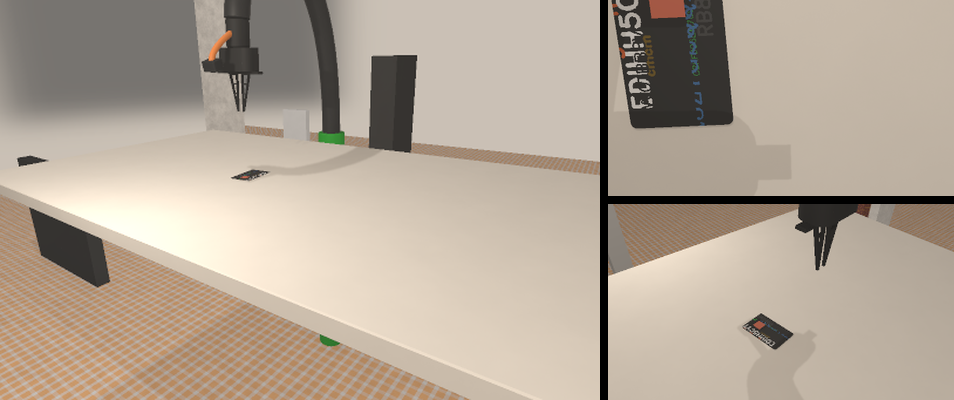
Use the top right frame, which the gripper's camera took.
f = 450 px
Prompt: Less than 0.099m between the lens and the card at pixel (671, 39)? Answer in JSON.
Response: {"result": false}

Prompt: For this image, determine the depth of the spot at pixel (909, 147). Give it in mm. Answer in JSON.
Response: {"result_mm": 243}

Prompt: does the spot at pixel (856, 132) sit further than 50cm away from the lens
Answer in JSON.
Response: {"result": false}

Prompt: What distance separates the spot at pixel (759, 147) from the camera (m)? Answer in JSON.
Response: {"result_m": 0.247}

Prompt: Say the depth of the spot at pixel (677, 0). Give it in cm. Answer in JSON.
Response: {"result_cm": 23.2}

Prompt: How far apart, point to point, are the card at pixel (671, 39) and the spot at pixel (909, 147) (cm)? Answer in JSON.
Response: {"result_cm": 13.7}

